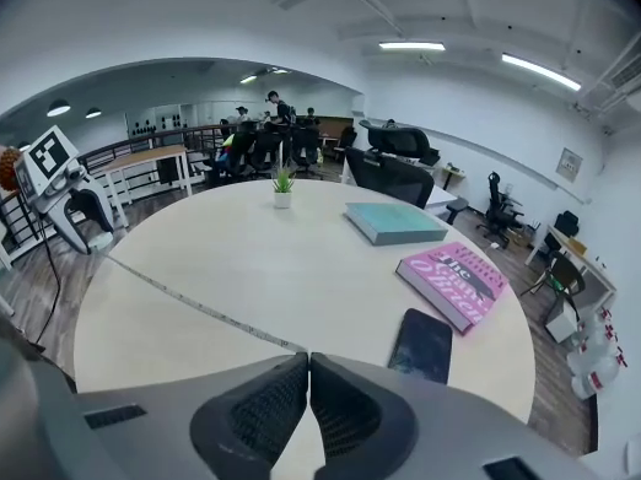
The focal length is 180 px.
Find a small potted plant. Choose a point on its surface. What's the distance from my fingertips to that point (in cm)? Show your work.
Where the fingertips would meet: at (298, 351), depth ~ 10.7 cm
Small potted plant: at (283, 182), depth ~ 47.7 cm
Forward = object depth - fingertip depth = 47.7 - 10.7 = 37.0 cm
Right of the fingertips ~ -6.7 cm
Down from the fingertips ~ -27.6 cm
Total distance = sqrt(forward**2 + right**2 + down**2) = sqrt(37.0**2 + (-6.7)**2 + (-27.6)**2) = 46.6 cm
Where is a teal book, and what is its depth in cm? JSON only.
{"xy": [386, 222], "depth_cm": 42.0}
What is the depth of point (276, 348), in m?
0.202
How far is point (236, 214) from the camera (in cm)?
47.2
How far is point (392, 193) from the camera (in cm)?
78.1
